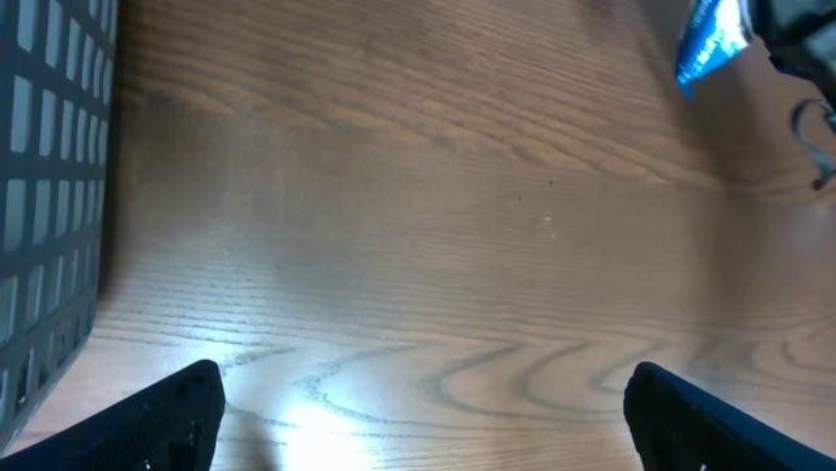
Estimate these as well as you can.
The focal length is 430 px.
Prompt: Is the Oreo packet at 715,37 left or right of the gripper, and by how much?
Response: 17.9 centimetres right

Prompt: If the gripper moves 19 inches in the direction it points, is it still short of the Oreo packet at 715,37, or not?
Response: no

